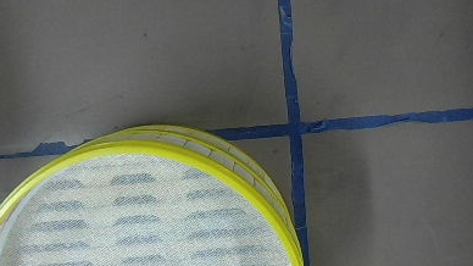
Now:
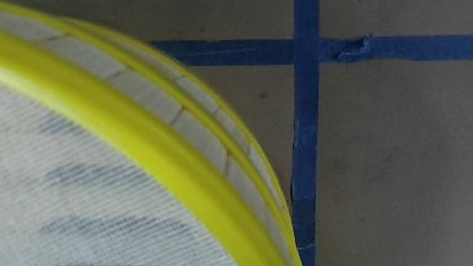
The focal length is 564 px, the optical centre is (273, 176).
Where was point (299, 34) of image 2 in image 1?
[290, 121]
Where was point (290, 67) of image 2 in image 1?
[287, 137]
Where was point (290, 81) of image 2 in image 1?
[288, 143]
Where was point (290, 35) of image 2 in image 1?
[286, 122]
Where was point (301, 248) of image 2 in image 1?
[298, 228]
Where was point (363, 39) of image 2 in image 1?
[322, 121]
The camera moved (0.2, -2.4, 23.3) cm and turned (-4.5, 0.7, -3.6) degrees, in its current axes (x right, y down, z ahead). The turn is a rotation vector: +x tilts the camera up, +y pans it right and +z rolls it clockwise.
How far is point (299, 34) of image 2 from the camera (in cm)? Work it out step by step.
Match in image 1: (290, 121)
Lens distortion: small
With the camera's turn undone = (290, 121) rotated by (4.5, -0.7, 3.6) degrees = (288, 77)
Parallax in y = 77 - 34 = 43 px
Pixels from centre = 77 - 176 = -99 px
Depth = (focal length * move down - pixels from centre * move ahead) / parallax = (564 * (-2.4) - (-99) * 23.3) / 43 = (-1353.6 - (-2306.7)) / 43 = 953.1 / 43 = 22.2 cm
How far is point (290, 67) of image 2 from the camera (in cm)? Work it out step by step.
Match in image 1: (287, 137)
Lens distortion: small
With the camera's turn undone = (287, 137) rotated by (4.5, -0.7, 3.6) degrees = (284, 93)
Parallax in y = 93 - 67 = 26 px
Pixels from centre = 93 - 176 = -83 px
Depth = (focal length * move down - pixels from centre * move ahead) / parallax = (564 * (-2.4) - (-83) * 23.3) / 26 = (-1353.6 - (-1933.9)) / 26 = 580.3 / 26 = 22.3 cm
